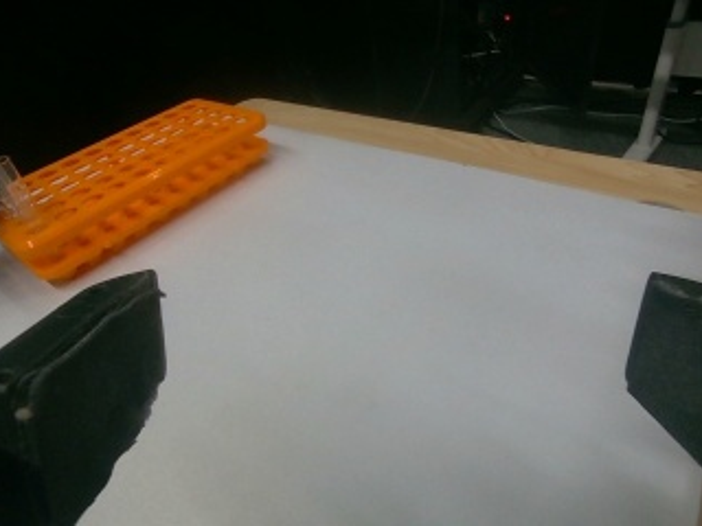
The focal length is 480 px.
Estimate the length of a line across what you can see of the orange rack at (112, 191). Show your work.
Real size ≈ 24.1 cm
Edge pixels: (11, 251), (242, 108)
Size in pixels = √((242 − 11)² + (251 − 108)²) = 272 px
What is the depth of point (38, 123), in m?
0.917
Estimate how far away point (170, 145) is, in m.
0.437
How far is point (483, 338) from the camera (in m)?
0.272
